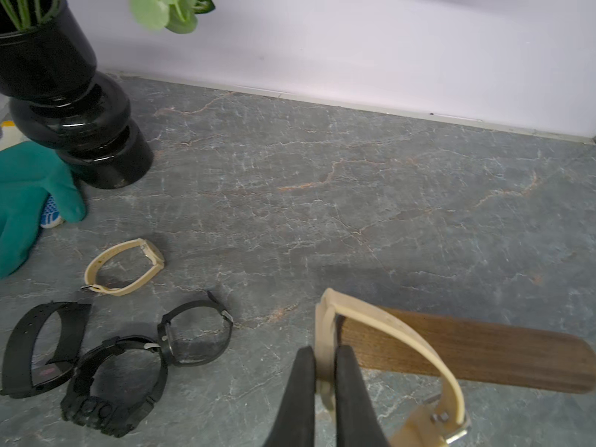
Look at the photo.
Judging by depth only, is point [124, 360] nearer to the viewer than point [130, 61]?
Yes.

Which of point [430, 241] or point [242, 303] is the shorter distance from the camera?
point [242, 303]

How much distance separates the camera from point [197, 341] in inches? Just the number.
11.2

How far off is point [130, 61] from point [472, 89] in inches? Just the number.
25.5

What depth would a depth sensor at the camera report for point [460, 202] in inches? Just the number.
15.6

How far back from the lens is point [472, 89] in inches? Just the number.
18.4

